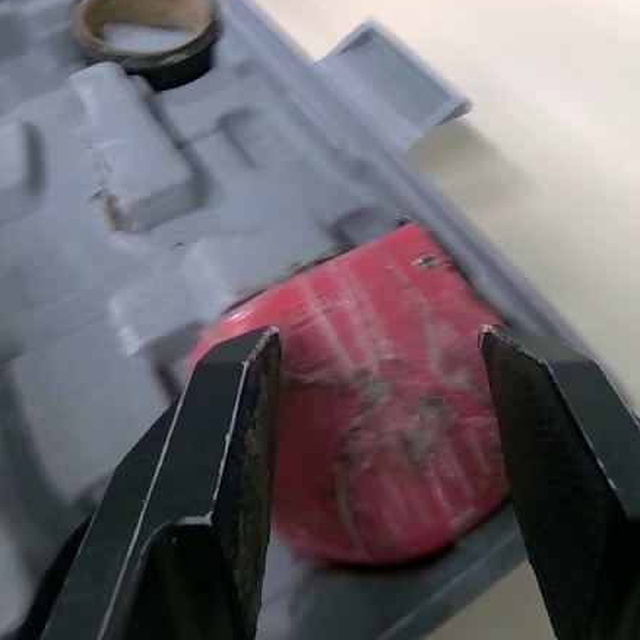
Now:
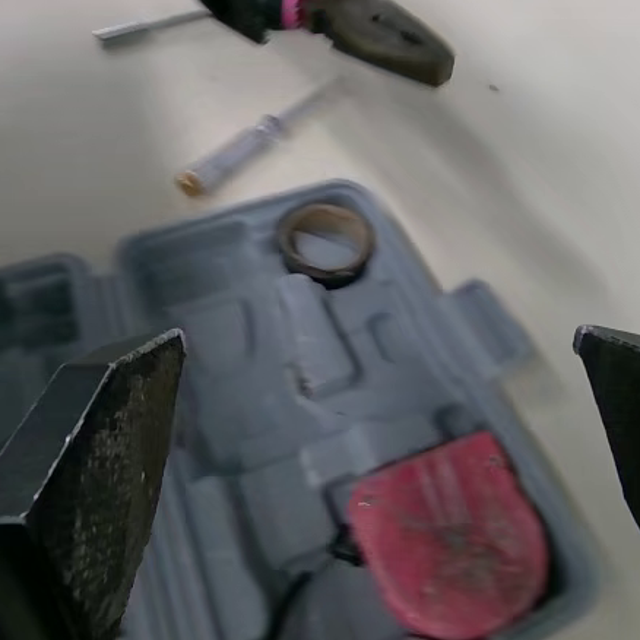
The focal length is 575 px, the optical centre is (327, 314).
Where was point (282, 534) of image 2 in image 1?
[85, 440]
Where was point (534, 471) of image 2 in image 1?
[496, 272]
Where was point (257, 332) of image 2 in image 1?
[48, 159]
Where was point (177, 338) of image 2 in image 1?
on the gripper
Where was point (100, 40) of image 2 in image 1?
out of view
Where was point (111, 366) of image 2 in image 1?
on the gripper
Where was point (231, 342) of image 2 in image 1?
[6, 179]
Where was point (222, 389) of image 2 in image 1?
out of view
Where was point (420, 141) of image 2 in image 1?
out of view
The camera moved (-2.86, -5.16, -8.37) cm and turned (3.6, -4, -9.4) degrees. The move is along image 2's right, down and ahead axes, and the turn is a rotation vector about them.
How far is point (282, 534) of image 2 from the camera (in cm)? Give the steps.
Match in image 1: (85, 440)
Lens distortion: small
Corrected for the turn = (85, 440) rotated by (-3.6, 4, 9.4) degrees = (108, 437)
Shift in x = 108 - 282 = -174 px
Pixels from centre = 108 - 327 = -219 px
Depth = (focal length * move right - pixels from centre * move ahead) / shift = (575 * (-2.86) - (-219) * (-8.37)) / (-174) = (-1644.5 - 1833.03) / (-174) = -3477.53 / (-174) = 20.0 cm
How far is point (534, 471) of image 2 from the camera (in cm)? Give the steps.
Match in image 1: (496, 272)
Lens distortion: small
Corrected for the turn = (496, 272) rotated by (-3.6, 4, 9.4) degrees = (542, 340)
Shift in y = 340 - 471 = -131 px
Pixels from centre = 340 - 314 = 26 px
Depth = (focal length * move down - pixels from centre * move ahead) / shift = (575 * (-5.16) - 26 * (-8.37)) / (-131) = (-2967 - (-217.62)) / (-131) = -2749.38 / (-131) = 21.0 cm
